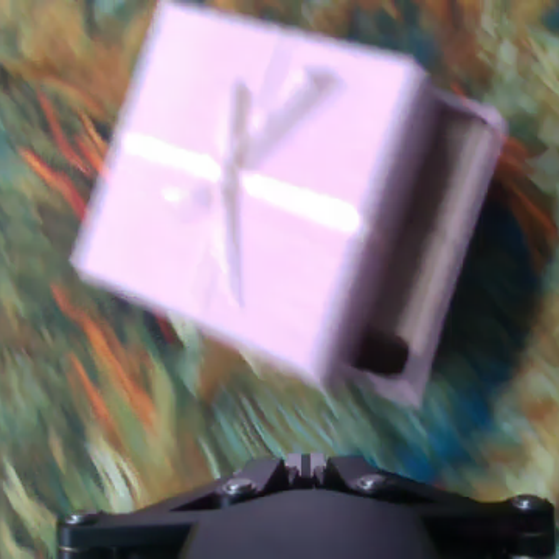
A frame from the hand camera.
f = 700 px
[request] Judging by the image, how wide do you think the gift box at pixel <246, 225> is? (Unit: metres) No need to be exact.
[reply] Roughly 0.19 metres.
